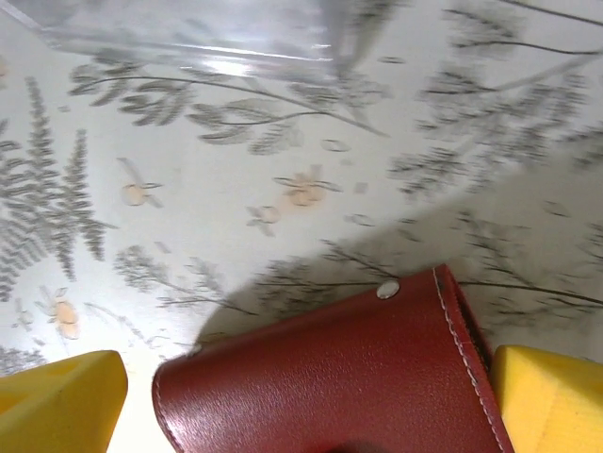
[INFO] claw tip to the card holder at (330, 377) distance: 0.3 inches.
